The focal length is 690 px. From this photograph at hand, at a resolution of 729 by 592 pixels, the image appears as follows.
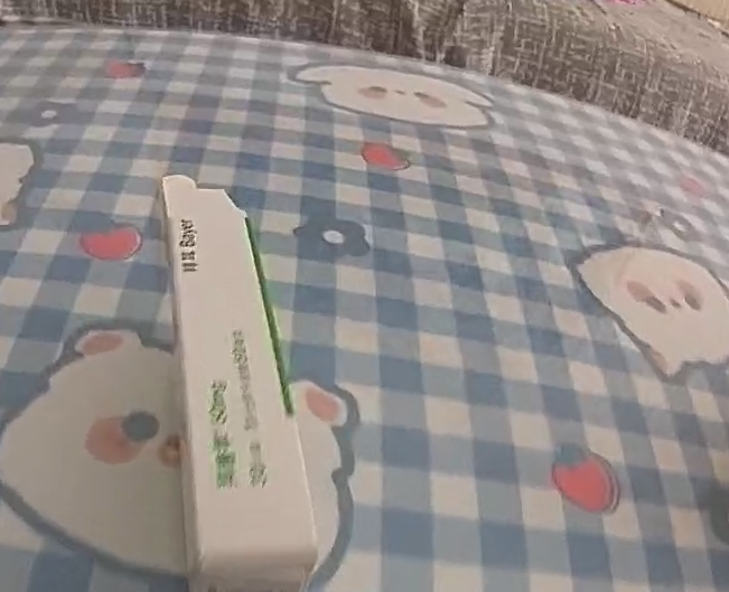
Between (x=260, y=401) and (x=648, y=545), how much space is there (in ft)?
0.48

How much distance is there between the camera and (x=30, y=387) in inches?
7.45

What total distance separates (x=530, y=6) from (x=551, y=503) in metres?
0.86

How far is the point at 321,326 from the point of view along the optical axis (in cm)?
23.6

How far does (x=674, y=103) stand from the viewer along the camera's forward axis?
959 mm

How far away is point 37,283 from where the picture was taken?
22.4 cm

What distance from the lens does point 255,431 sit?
122mm

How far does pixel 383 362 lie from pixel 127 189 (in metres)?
0.13

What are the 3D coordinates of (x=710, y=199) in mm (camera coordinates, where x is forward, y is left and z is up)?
(412, -231, 72)

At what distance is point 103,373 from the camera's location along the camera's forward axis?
0.656 feet

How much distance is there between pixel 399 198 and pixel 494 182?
6.2cm

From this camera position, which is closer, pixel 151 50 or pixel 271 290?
pixel 271 290

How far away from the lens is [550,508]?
0.20m

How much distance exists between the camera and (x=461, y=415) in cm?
22.0

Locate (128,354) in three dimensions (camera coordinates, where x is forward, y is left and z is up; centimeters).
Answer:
(20.7, 7.4, -1.8)

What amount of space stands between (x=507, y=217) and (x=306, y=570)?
0.24 meters

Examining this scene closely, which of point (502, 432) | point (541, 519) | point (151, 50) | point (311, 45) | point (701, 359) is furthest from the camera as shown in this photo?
point (311, 45)

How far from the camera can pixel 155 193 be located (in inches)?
10.88

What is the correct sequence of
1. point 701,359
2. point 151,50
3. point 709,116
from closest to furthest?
point 701,359 < point 151,50 < point 709,116

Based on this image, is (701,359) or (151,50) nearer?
(701,359)

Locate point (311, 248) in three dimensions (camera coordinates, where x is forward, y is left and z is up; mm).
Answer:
(267, 20, 18)

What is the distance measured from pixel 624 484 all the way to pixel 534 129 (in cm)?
25.1

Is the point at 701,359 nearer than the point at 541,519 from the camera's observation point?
No
